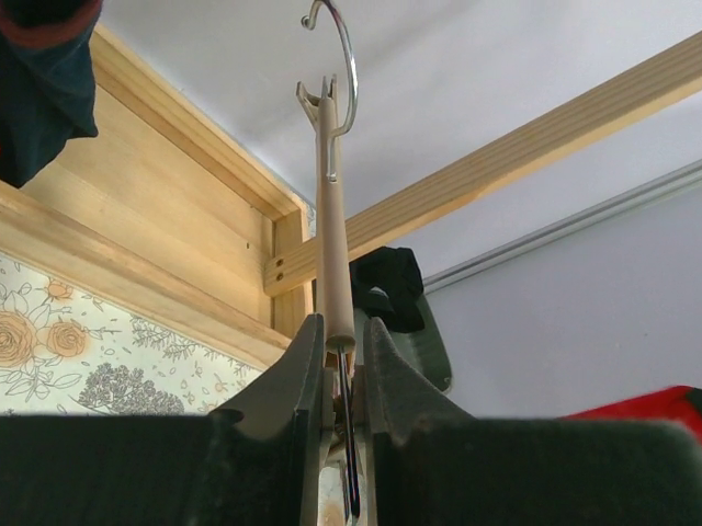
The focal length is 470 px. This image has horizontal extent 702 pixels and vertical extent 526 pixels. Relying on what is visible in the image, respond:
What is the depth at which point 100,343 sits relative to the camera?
1.190ft

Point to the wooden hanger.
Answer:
(330, 230)

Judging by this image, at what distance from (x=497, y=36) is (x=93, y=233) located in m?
0.54

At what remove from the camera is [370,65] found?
2.067 feet

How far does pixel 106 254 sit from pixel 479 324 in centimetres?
80.9

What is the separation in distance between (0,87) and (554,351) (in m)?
0.90

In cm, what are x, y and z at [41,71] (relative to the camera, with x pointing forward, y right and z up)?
(20.9, -13.7, 8.5)

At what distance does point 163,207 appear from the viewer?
47.6cm

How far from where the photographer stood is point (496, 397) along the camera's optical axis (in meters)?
0.91

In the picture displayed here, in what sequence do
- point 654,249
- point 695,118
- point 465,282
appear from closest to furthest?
point 695,118, point 654,249, point 465,282

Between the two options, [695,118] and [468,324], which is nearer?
[695,118]

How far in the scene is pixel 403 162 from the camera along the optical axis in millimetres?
788

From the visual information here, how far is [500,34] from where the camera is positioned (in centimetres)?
61.5

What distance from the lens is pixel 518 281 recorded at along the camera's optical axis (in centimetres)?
99.6

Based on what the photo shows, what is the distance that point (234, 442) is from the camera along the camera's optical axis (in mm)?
40

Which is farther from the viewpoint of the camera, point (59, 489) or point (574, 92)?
point (574, 92)

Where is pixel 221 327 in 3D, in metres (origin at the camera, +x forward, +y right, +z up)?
(0.427, -0.118, -0.058)

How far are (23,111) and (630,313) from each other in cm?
93.1
